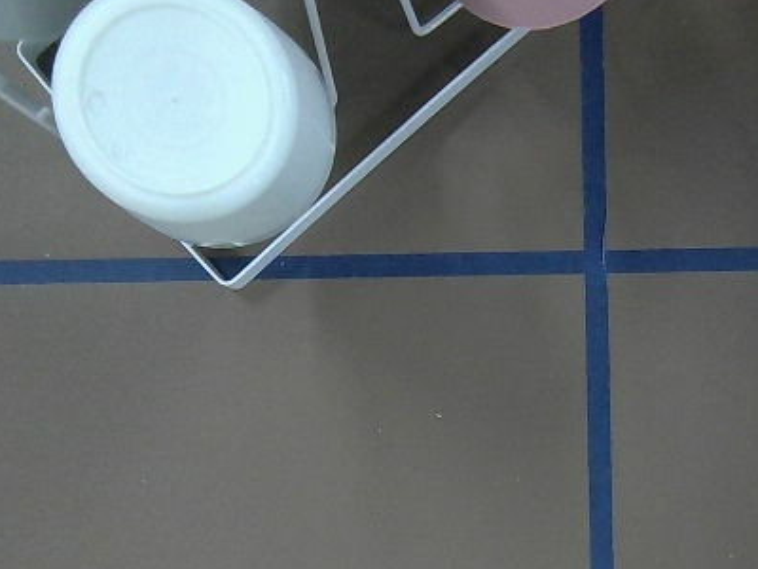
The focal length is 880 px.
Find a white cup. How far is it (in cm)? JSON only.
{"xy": [194, 110], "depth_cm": 20.8}
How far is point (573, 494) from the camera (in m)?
0.368
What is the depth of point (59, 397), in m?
0.363
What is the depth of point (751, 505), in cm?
36.9
